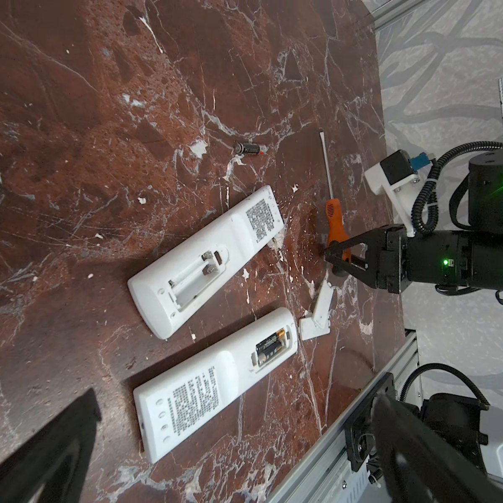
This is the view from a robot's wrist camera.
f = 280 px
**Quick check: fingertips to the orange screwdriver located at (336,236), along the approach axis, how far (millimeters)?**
309 mm

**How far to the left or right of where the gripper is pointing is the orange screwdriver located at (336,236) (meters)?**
0.154 m to the right

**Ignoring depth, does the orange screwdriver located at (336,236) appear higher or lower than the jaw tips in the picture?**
higher

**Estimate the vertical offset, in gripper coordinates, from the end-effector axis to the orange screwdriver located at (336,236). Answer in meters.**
0.078 m down

